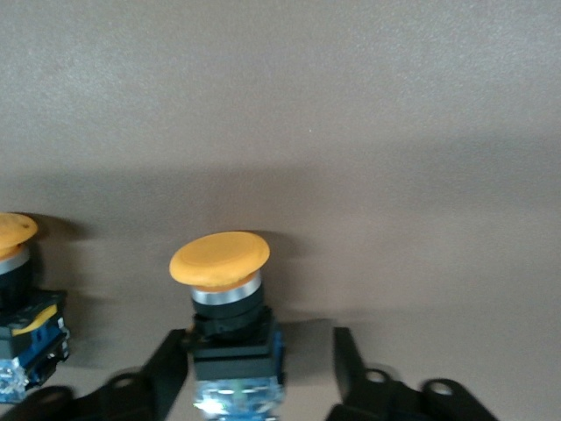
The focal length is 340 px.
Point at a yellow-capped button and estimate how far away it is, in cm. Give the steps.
Position in the image: (216, 260)
Edge pixels: (171, 260), (266, 260)
Span in the image = 266 - 171 = 95 px
Physical span ~ 3.5 cm
Distance = focal length * physical span / span in the image = 340 * 3.5 / 95 = 12.5 cm
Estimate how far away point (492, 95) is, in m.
0.129
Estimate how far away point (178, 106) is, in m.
0.136
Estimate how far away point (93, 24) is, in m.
0.129
